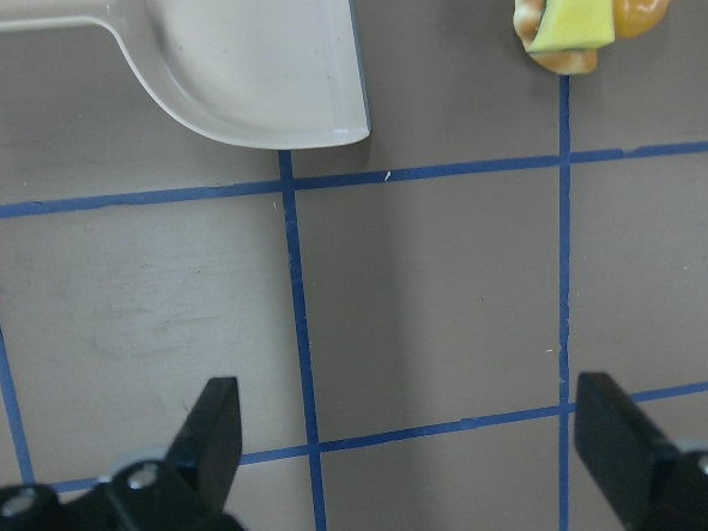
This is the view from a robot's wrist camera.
How much more forward travel do the fingers need to be level with the handle at (28, 2)? Use a full sentence.

Along the gripper's pointing direction, the handle at (28, 2) lies ahead of the fingertips by 7.9 inches.

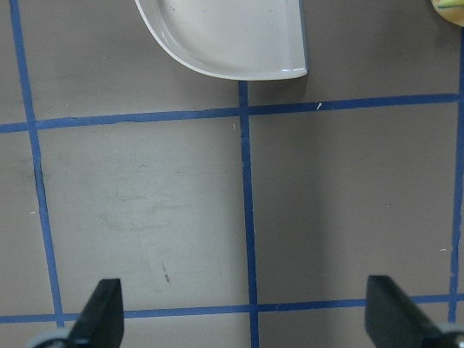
How much more forward travel do the fingers need to be level with the cream dustpan at (231, 26)? Use a full sentence.

Along the gripper's pointing direction, the cream dustpan at (231, 26) lies ahead of the fingertips by 12.0 inches.

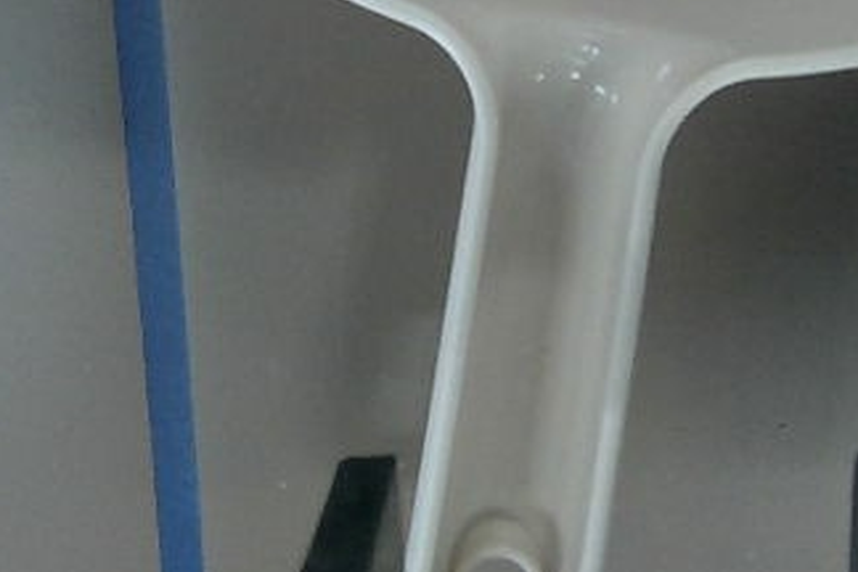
How much more forward travel do the fingers need to be level with the handle at (581, 115)? Use a full sentence.

Along the gripper's pointing direction, the handle at (581, 115) lies ahead of the fingertips by 1.9 inches.

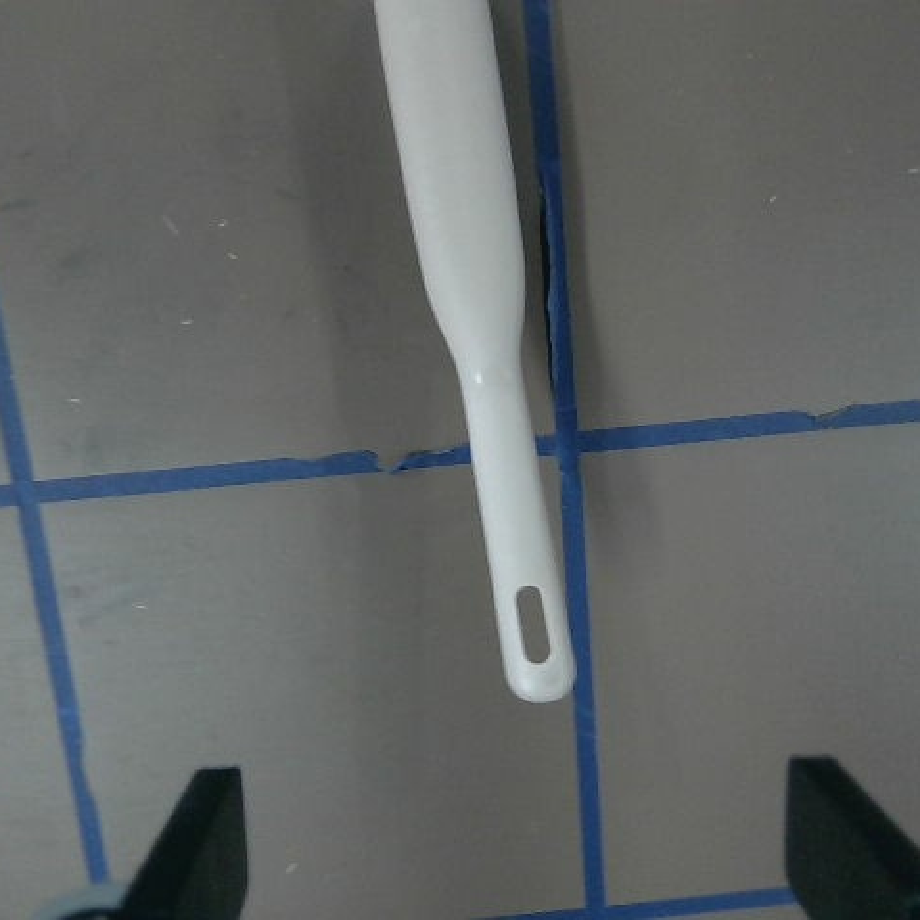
How much more forward travel do the fingers need to be level with the handle at (512, 518)? Use a full sentence.

Along the gripper's pointing direction, the handle at (512, 518) lies ahead of the fingertips by 6.3 inches.

